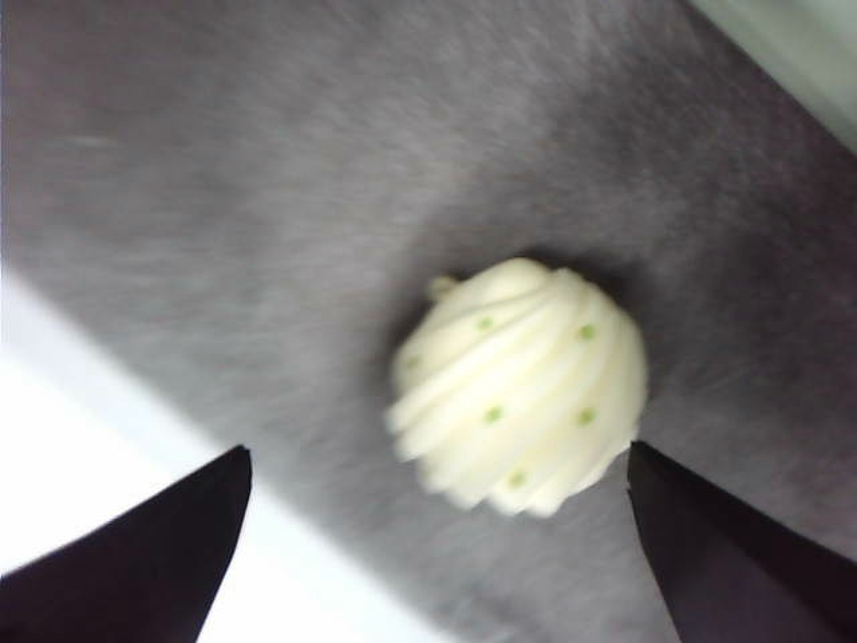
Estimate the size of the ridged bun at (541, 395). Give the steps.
True span ≈ 5.5 cm
Edge pixels: (395, 359), (637, 419)
Apparent span = sqrt((637 - 395)^2 + (419 - 359)^2) = 249 px
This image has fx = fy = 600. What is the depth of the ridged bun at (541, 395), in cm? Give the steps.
Distance from the camera = focal length * true span / apparent span = 600 * 5.5 / 249 = 13.3 cm
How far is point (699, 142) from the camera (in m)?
0.136
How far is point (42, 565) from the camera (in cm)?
7.9
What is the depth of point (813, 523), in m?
0.150
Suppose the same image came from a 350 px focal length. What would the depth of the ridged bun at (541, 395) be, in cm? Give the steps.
Distance from the camera = focal length * true span / apparent span = 350 * 5.5 / 249 = 7.7 cm
